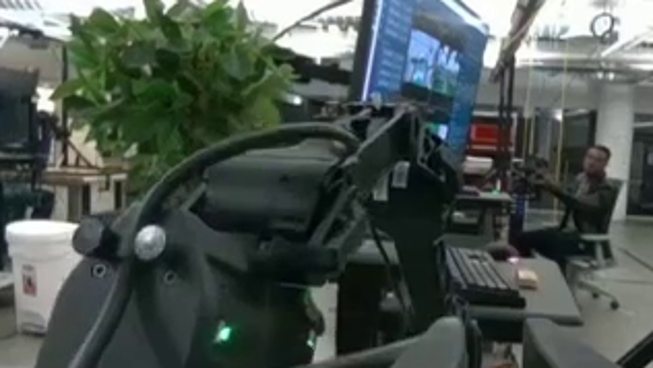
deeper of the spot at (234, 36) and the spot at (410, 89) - the spot at (410, 89)
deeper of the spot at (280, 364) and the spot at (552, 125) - the spot at (552, 125)
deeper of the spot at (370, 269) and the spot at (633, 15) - the spot at (633, 15)
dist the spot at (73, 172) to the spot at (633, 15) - 4.34m
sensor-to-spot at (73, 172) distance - 4.90m
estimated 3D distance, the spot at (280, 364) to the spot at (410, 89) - 1.02m
